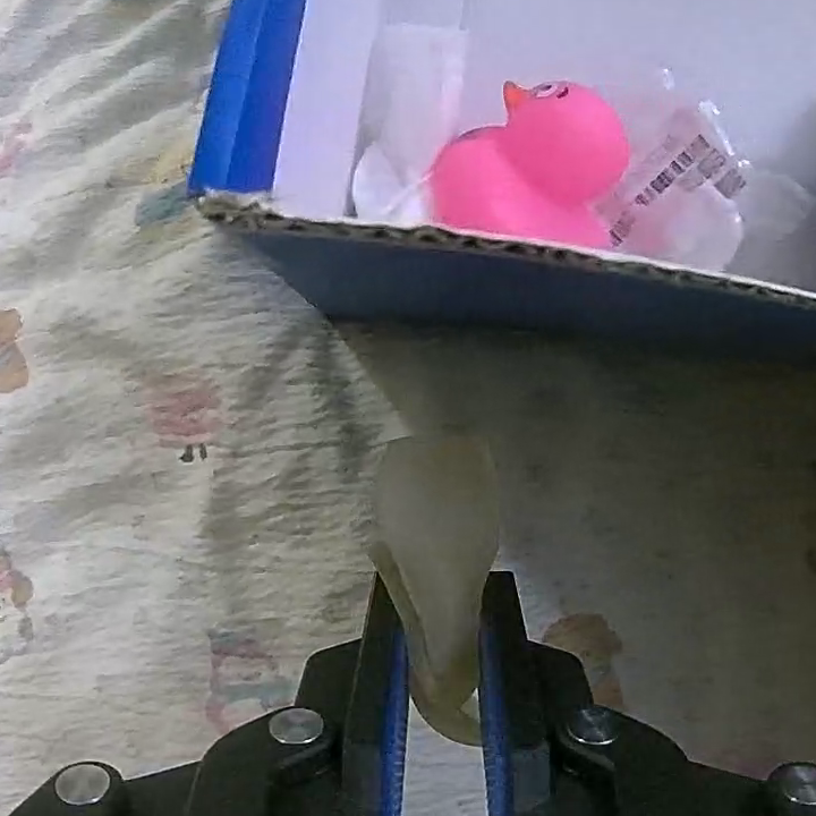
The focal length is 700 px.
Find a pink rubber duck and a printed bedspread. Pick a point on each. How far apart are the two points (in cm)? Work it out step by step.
Pink rubber duck: pixel (534, 176), depth ≈ 14.4 cm
Printed bedspread: pixel (93, 477), depth ≈ 15.8 cm
Difference in the image plane ≈ 12.6 cm
Depth difference = 15.8 - 14.4 = 1.4 cm
Straight-line distance = √(difference in the image plane² + depth difference²) = √(12.6² + 1.4²) = 12.7 cm
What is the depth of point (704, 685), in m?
0.155
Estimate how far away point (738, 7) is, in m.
0.181
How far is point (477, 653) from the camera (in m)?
0.106
